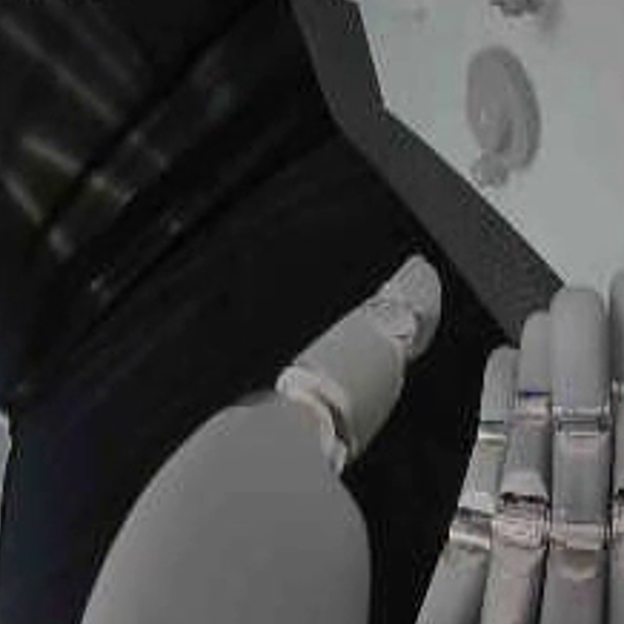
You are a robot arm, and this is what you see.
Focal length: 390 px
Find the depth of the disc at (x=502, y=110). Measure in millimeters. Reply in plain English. The distance from the camera to the disc at (x=502, y=110) is 183mm.
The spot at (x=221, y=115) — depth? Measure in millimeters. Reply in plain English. Along the camera's viewing axis, the spot at (x=221, y=115) is 1498mm out.
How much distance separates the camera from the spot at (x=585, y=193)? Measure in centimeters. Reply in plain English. Relative to the camera, the spot at (x=585, y=193) sits at a depth of 16.2cm.
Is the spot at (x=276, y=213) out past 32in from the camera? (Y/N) Y.
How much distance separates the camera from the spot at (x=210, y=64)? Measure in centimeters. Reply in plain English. From the viewpoint of this photo, the spot at (x=210, y=64) is 141.4cm away.
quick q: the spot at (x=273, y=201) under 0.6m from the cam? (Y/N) N.
